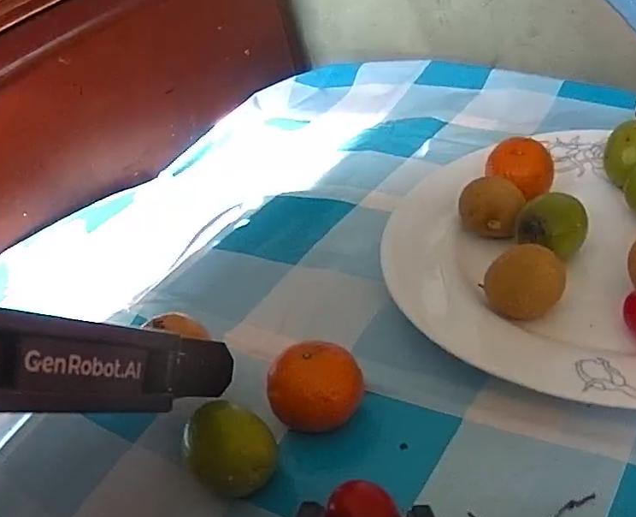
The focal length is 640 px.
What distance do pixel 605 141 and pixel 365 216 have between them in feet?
0.447

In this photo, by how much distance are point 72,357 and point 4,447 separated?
17.1cm

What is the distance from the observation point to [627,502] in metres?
0.158

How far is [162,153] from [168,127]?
2.0cm

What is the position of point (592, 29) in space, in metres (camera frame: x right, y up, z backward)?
(0.185, 0.167, -0.396)

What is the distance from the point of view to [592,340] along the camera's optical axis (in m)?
0.207

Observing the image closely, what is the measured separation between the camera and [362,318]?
0.256 m

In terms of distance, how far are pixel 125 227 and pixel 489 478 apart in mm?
289

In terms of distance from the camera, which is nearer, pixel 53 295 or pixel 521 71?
pixel 53 295

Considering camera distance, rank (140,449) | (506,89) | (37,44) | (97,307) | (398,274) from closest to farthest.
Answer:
(140,449), (398,274), (97,307), (37,44), (506,89)

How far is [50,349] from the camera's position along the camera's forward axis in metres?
0.112

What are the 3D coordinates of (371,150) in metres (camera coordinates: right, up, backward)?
(0.032, 0.067, -0.388)

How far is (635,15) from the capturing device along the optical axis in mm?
371

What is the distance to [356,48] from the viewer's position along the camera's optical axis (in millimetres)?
530

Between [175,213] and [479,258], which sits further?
[175,213]

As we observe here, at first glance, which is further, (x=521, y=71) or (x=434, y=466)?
(x=521, y=71)

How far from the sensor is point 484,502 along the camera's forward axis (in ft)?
0.566

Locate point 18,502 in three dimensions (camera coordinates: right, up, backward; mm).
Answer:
(-121, -92, -220)

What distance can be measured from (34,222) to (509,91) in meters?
0.328

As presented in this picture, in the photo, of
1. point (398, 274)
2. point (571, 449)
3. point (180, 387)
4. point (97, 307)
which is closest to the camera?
point (180, 387)

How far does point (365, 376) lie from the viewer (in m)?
0.229

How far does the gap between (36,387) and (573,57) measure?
42.1 centimetres

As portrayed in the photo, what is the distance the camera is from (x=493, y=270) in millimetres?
226
